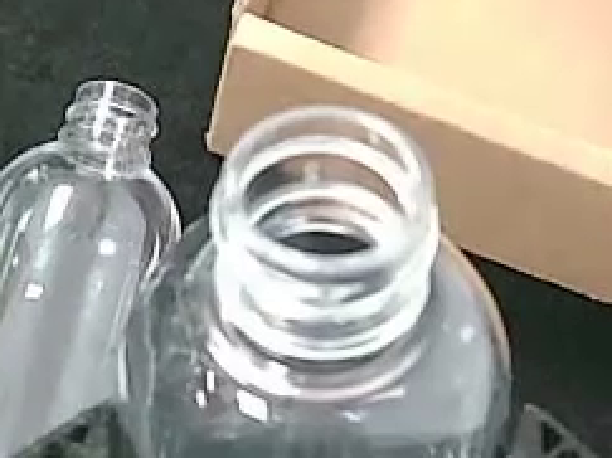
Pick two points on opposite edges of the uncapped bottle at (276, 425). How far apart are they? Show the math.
Actual size ≈ 4.1 cm
Edge pixels: (129, 425), (504, 425)
Apparent size = 504 - 129 = 375 px
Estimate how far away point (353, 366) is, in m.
0.111
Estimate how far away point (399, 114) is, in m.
0.218
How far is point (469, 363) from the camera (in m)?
0.119
